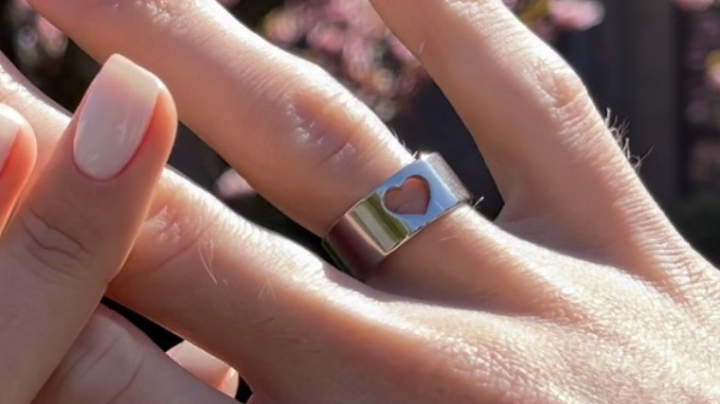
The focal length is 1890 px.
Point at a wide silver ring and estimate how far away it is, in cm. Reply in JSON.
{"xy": [394, 213], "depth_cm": 27.1}
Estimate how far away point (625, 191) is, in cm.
28.0
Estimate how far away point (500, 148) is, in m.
0.283
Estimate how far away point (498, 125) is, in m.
0.281
